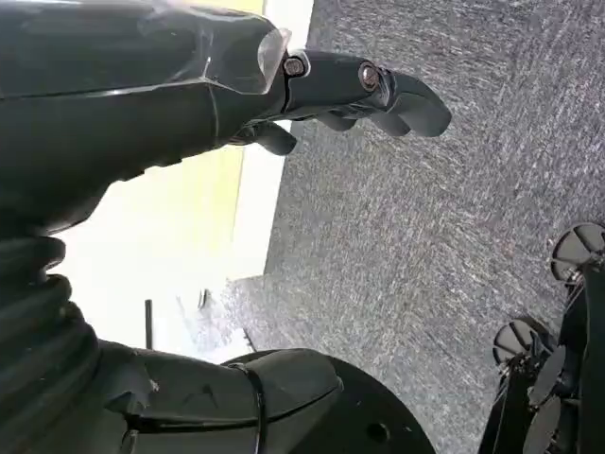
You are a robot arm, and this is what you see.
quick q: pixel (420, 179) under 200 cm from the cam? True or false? True
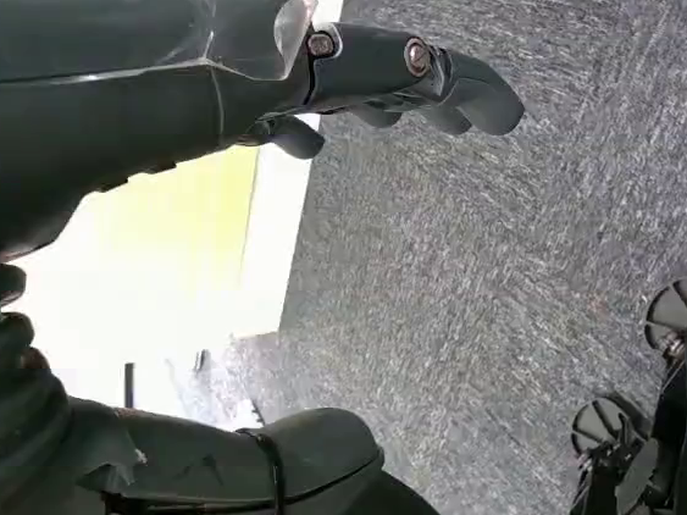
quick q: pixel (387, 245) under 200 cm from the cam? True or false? True
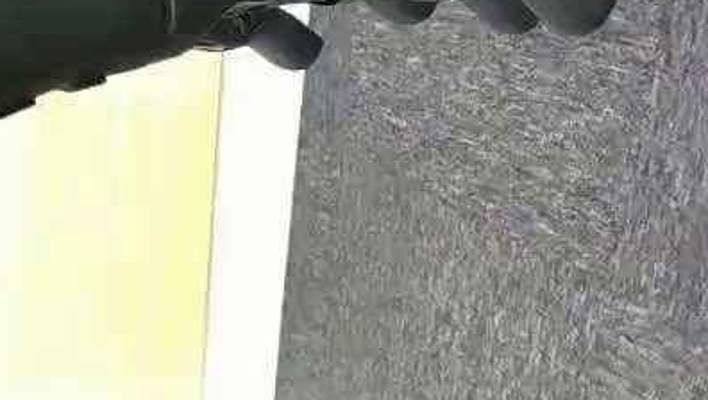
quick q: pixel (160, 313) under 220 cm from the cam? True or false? True
